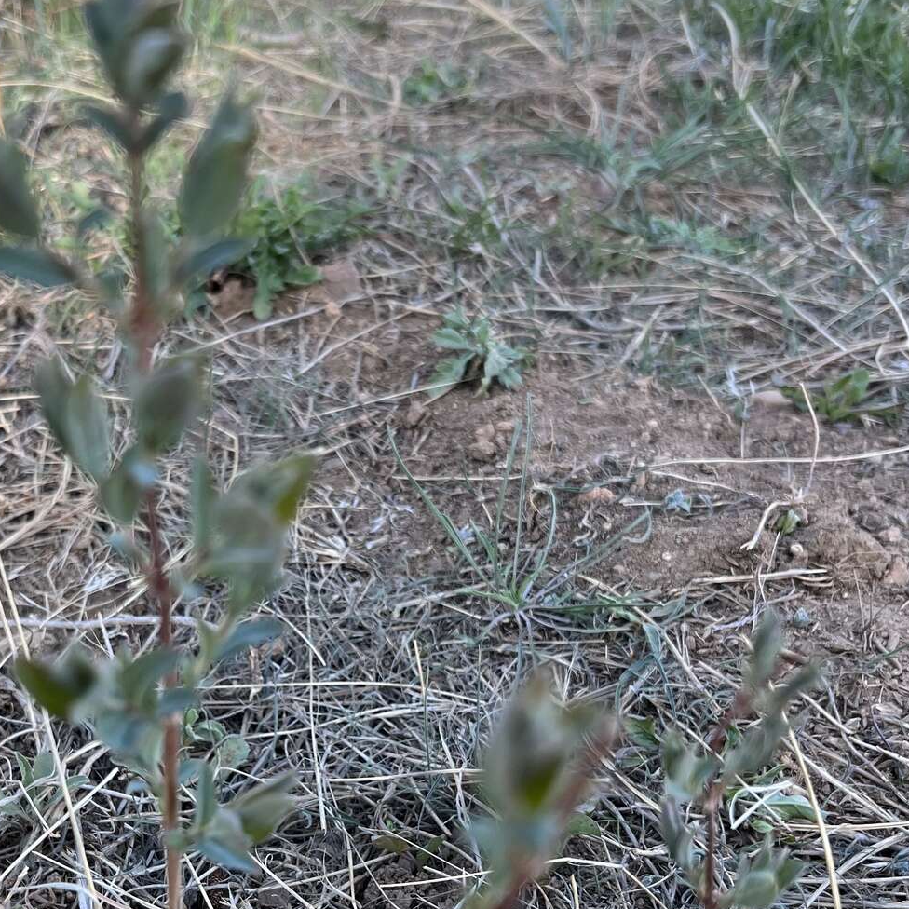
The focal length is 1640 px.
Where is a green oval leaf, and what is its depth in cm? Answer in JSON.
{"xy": [217, 173], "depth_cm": 30.5}
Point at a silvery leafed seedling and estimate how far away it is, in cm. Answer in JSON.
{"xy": [135, 474], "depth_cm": 31.6}
